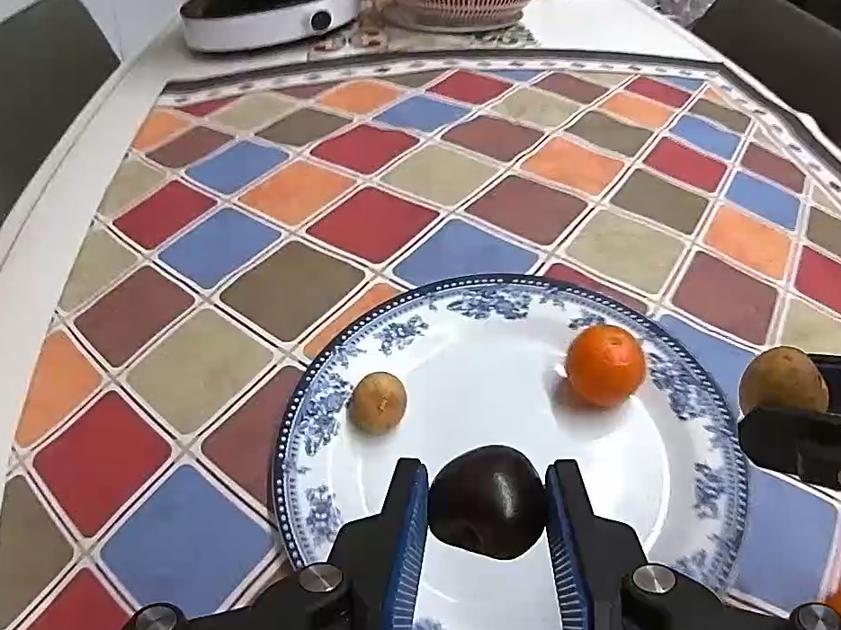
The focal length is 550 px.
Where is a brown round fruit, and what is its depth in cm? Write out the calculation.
Position in the image: (380, 400)
Opposite edges: (367, 432), (389, 374)
Size in the image = √((389 - 367)² + (432 - 374)²) = 62 px
Physical size ≈ 2.9 cm
Depth = focal length × physical size / size in the image = 550 × 2.9 / 62 = 25.7 cm
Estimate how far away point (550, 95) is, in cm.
52.1
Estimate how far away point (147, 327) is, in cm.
29.3
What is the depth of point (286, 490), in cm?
22.2
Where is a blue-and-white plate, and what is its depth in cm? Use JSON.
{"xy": [474, 347], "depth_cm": 29.2}
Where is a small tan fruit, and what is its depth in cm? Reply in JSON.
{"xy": [779, 376], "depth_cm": 14.0}
